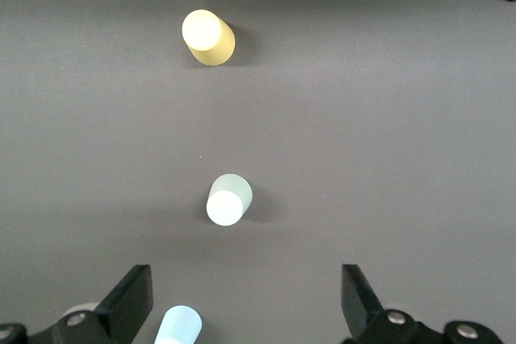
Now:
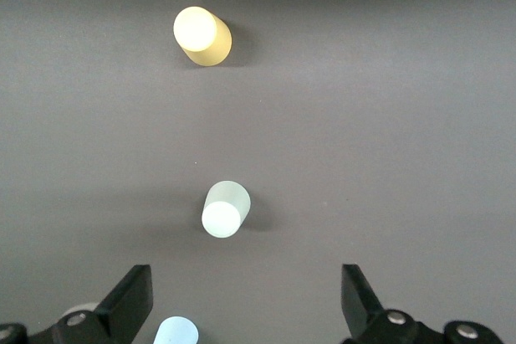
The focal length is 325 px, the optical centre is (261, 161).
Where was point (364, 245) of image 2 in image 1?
[360, 236]
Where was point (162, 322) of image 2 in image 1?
[167, 311]
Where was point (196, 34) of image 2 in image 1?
[203, 35]
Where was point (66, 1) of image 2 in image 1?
[81, 5]
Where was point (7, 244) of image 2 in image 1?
[21, 235]
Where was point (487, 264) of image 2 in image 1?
[478, 253]
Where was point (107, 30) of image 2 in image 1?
[119, 32]
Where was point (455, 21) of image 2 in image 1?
[443, 23]
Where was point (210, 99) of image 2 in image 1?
[214, 96]
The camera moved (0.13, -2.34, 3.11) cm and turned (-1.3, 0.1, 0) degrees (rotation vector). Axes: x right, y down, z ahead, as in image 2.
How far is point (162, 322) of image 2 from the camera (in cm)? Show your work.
In image 1: (167, 311)
Lens distortion: small
Corrected for the turn = (167, 311) rotated by (1.3, -0.1, 0) degrees = (167, 302)
Disparity in y = 302 - 322 = -20 px
Pixels from centre = 302 - 161 = 141 px
Depth = (focal length · move down - pixels from centre · move ahead) / disparity = (325 · (-2.34) - 141 · 3.11) / (-20) = (-760.5 - 438.51) / (-20) = -1199.01 / (-20) = 60.0 cm
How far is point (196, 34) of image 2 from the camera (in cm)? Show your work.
In image 1: (203, 35)
Lens distortion: small
Corrected for the turn = (203, 35) rotated by (1.3, -0.1, 0) degrees = (202, 26)
Disparity in y = 26 - 34 = -8 px, too small to triangulate
Depth by eye ≈ 41.7 cm
